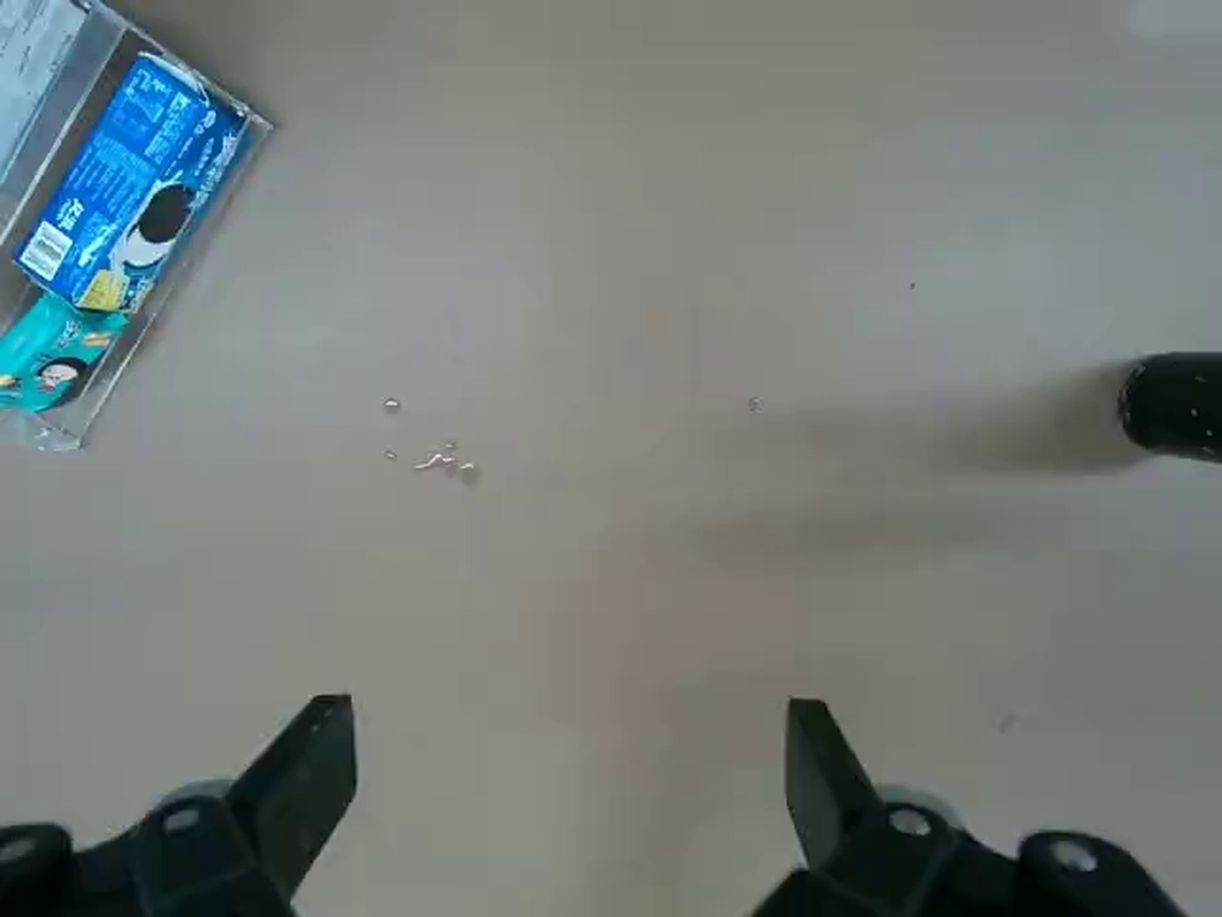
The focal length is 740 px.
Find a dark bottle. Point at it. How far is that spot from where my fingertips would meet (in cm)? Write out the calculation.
Where the fingertips would meet: at (575, 709), depth: about 15.6 cm
Dark bottle: at (1173, 390), depth: about 57.1 cm
Forward = object depth - fingertip depth = 57.1 - 15.6 = 41.5 cm
Right of the fingertips: about 44.3 cm
Down from the fingertips: about -11.2 cm
Straight-line distance = sqrt(forward^2 + right^2 + down^2) = sqrt(41.5^2 + 44.3^2 + (-11.2)^2) = 61.7 cm
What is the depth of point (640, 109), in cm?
58.4
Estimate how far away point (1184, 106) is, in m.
0.59
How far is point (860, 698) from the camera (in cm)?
65.4
